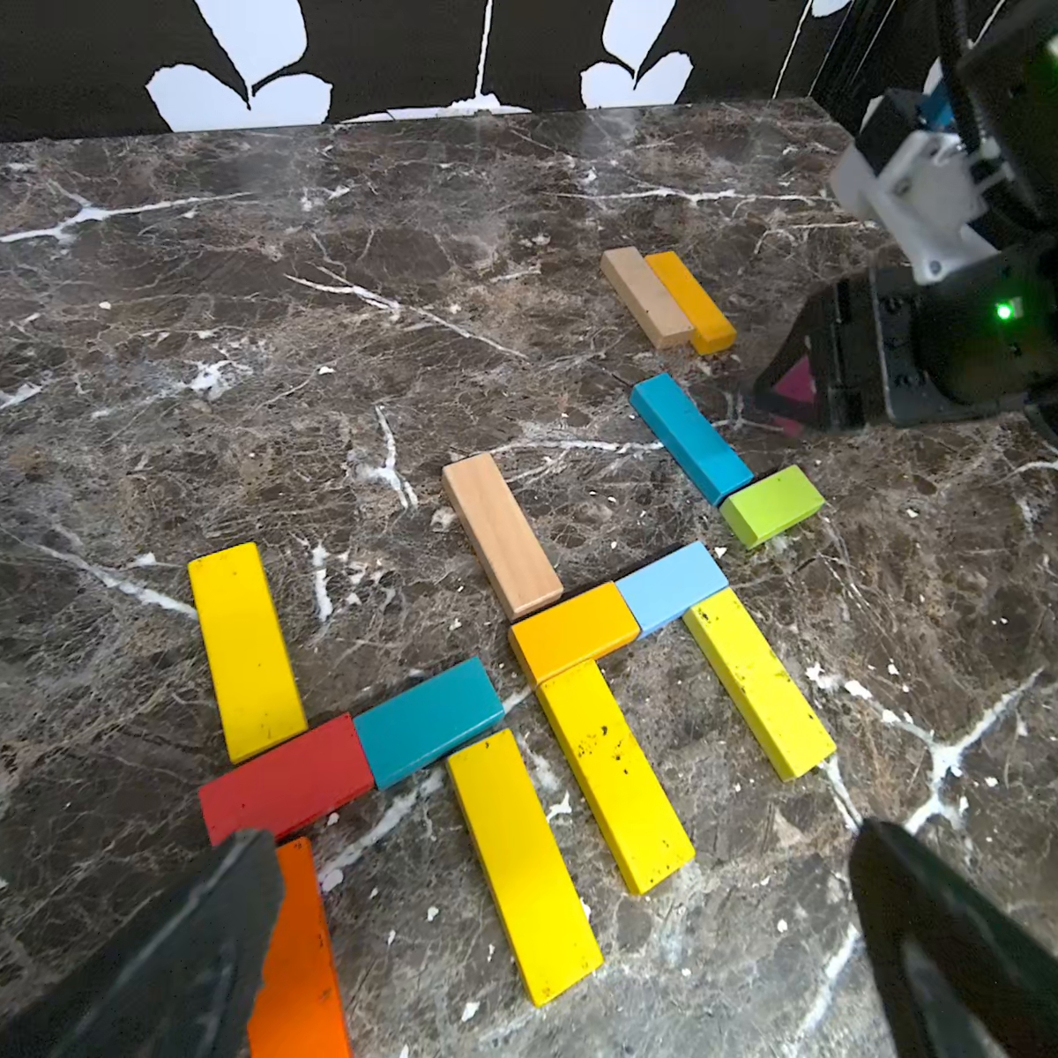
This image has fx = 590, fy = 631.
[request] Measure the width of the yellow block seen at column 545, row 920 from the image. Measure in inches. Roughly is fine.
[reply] 1 in
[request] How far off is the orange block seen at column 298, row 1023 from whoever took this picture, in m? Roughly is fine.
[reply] 0.20 m
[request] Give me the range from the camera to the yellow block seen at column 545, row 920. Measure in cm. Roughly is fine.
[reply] 23 cm
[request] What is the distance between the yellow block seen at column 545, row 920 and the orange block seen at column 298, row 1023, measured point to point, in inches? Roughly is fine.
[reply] 4 in
